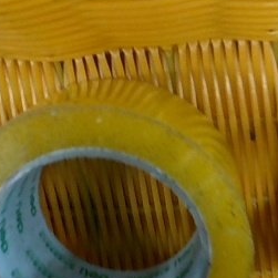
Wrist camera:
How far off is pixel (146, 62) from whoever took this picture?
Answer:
17.8 cm
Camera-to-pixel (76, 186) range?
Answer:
20.0 cm
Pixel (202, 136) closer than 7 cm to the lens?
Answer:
no
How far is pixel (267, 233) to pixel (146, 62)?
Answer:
9.4 cm
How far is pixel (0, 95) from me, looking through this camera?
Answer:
19.1 cm
